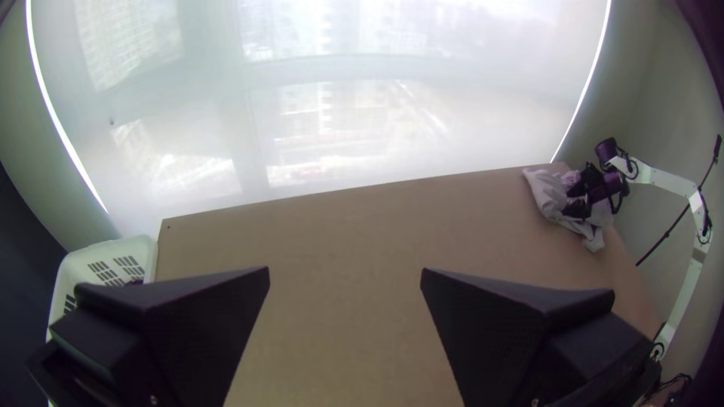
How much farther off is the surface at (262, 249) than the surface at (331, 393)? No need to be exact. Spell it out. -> one hundred fifty-five millimetres
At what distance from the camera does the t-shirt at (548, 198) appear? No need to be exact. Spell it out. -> five hundred thirty-nine millimetres
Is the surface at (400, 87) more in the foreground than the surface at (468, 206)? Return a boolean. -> false
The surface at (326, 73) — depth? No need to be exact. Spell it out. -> five hundred sixty-four millimetres
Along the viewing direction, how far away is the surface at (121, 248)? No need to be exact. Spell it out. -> four hundred twenty-nine millimetres
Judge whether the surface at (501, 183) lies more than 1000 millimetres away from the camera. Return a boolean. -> false
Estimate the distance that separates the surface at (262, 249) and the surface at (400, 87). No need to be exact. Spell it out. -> five hundred twenty-five millimetres
